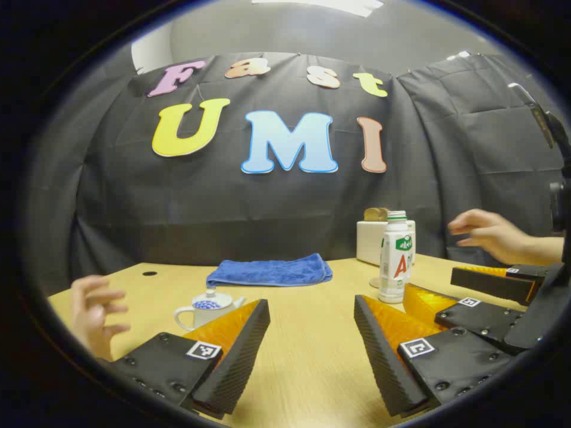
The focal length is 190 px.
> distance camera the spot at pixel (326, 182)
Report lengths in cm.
72.5 cm
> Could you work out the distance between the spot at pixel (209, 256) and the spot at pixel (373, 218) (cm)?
62.8 cm
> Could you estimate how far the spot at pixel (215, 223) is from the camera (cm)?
66.8 cm
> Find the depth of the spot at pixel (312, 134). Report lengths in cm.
72.9 cm
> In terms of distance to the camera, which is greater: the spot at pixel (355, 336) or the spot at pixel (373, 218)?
The spot at pixel (373, 218)
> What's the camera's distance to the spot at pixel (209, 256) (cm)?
66.8 cm
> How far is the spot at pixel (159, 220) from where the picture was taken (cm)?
63.3 cm
